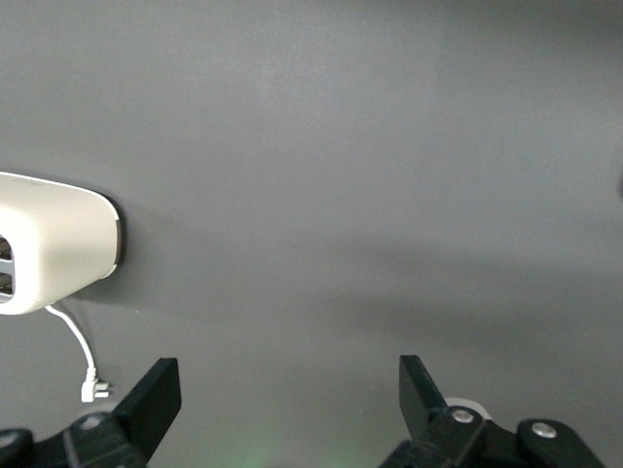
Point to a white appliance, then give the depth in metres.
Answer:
(49, 254), 0.427 metres

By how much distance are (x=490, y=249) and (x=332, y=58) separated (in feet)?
1.077

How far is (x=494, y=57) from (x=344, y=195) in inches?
9.82

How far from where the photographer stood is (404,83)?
0.474 metres

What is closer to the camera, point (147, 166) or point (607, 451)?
point (147, 166)

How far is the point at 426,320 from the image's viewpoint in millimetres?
550

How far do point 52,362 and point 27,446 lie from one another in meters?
0.673

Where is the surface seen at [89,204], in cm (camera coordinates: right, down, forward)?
(-30.7, -4.6, 51.1)

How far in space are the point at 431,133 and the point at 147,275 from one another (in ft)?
1.513

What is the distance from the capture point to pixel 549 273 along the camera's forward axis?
0.515 metres

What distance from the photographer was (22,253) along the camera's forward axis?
40.8cm

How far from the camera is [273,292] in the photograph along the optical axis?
564 mm

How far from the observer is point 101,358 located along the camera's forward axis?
0.627 metres

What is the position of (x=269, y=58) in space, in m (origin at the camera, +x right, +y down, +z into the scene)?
(-0.058, -0.230, 0.483)

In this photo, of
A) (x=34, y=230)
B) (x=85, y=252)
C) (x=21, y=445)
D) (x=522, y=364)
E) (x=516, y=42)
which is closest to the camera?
(x=21, y=445)

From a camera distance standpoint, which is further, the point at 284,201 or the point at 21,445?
the point at 284,201

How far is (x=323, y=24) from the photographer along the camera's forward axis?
18.37 inches

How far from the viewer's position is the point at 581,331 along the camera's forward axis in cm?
53.0
